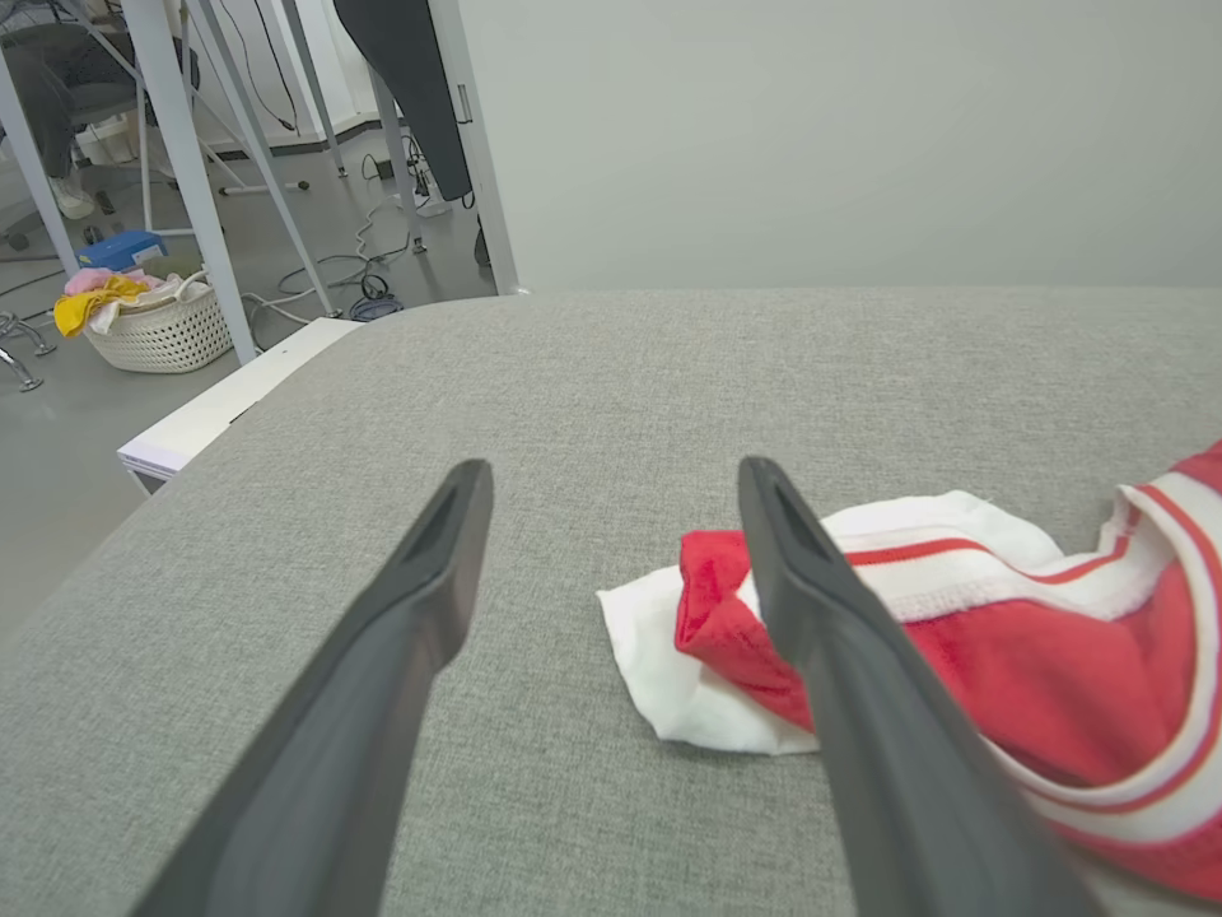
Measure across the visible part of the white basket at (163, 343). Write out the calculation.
Actual size ≈ 13.3 cm
Endpoints: (147, 309), (178, 372)
Size in the image = sqrt((178 - 147)^2 + (372 - 309)^2) = 70 px
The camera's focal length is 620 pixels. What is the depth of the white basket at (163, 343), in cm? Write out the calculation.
Depth = focal length * actual size / size in the image = 620 * 13.3 / 70 = 117.8 cm
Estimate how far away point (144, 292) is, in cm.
122.0
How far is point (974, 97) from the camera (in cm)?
48.6
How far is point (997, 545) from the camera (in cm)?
18.1
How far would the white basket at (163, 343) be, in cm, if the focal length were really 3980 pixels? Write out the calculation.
Depth = focal length * actual size / size in the image = 3980 * 13.3 / 70 = 756.2 cm
